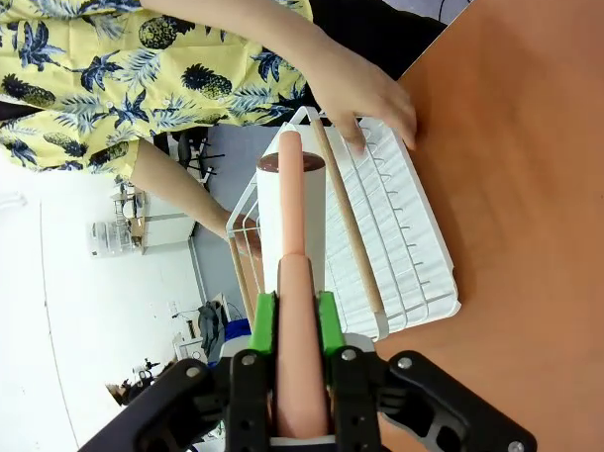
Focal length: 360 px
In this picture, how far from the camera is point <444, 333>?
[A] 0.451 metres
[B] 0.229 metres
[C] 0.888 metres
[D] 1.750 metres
[A] 0.451 metres
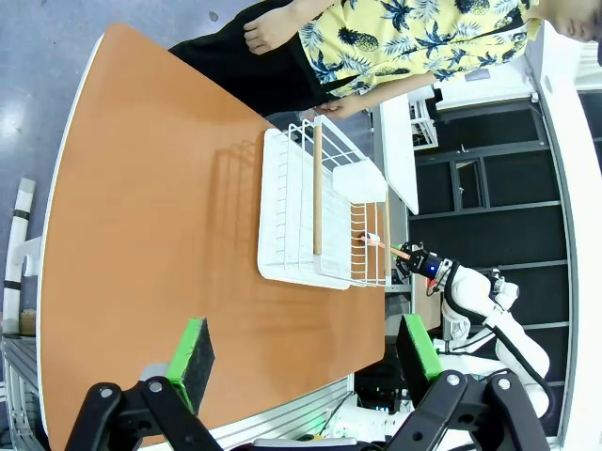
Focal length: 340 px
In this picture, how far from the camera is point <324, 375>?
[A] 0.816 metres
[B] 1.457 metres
[A] 0.816 metres
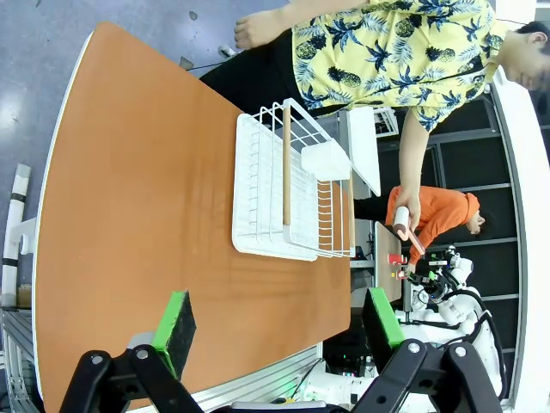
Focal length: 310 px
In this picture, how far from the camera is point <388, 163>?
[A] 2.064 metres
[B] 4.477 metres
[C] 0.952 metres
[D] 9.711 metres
[B] 4.477 metres
